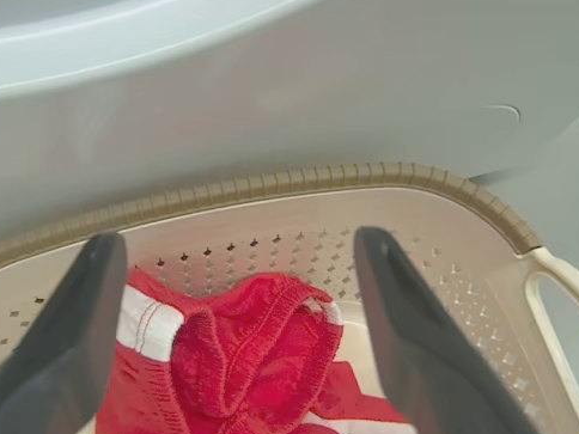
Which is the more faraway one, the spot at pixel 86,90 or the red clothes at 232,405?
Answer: The red clothes at 232,405
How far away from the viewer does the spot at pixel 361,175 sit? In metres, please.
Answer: 0.259 m
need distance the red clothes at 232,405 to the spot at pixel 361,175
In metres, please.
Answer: 0.116 m
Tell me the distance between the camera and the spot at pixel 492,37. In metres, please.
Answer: 0.226 m
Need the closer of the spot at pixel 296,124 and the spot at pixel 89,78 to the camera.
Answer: The spot at pixel 89,78
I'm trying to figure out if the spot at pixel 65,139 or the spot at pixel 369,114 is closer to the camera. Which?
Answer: The spot at pixel 65,139
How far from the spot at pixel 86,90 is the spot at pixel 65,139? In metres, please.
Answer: 0.027 m
